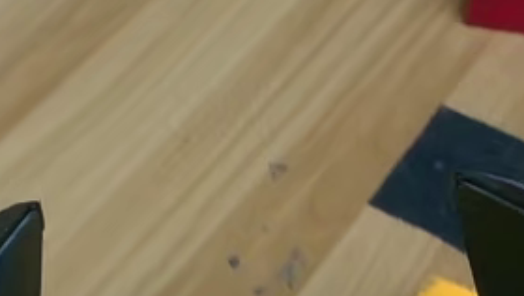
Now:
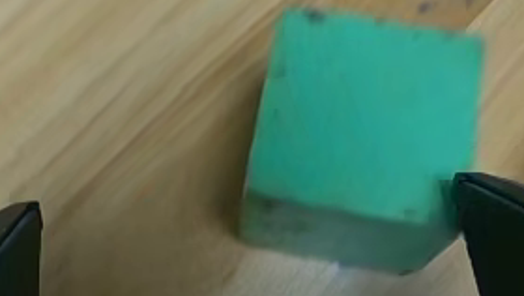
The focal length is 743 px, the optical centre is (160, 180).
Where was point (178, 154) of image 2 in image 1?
out of view
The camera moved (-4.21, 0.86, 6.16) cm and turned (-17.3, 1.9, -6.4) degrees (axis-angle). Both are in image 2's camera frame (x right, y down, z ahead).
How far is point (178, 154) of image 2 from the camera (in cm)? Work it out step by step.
Same point in image 1: out of view, so can't triangulate
Depth by eye ≈ 17.8 cm
